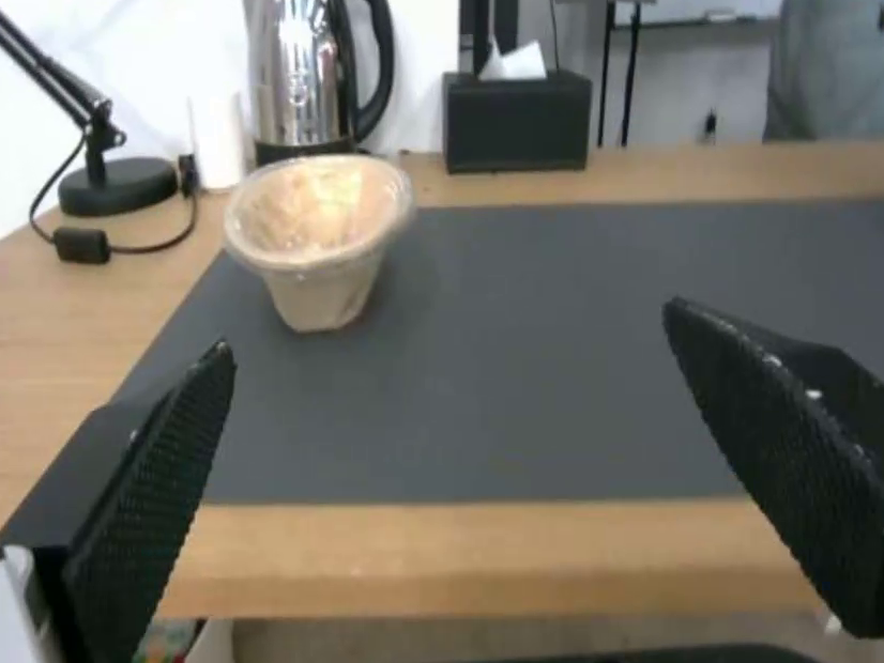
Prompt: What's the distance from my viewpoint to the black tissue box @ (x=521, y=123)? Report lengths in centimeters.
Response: Seen from the camera, the black tissue box @ (x=521, y=123) lies at a depth of 71.6cm.

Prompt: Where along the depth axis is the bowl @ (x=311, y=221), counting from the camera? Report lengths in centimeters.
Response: Along the camera's viewing axis, the bowl @ (x=311, y=221) is 47.3cm out.

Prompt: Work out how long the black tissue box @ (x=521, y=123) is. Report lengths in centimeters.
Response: The longest visible dimension of the black tissue box @ (x=521, y=123) is 20.1cm.

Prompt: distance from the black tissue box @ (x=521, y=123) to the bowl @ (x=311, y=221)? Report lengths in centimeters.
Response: The estimated distance from the bowl @ (x=311, y=221) to the black tissue box @ (x=521, y=123) is 36.8cm.

